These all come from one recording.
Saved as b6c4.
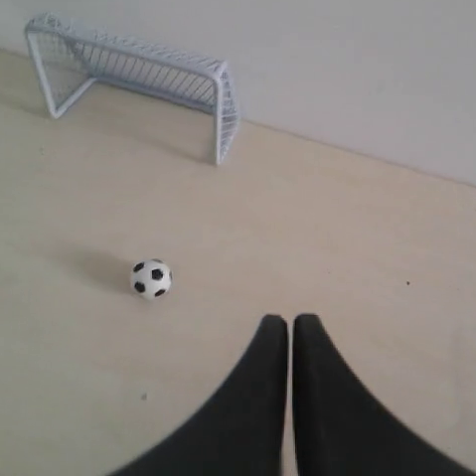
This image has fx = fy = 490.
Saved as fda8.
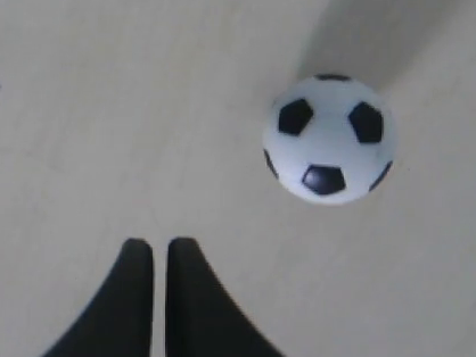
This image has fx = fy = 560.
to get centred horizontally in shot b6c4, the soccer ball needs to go right.
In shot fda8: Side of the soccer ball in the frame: right.
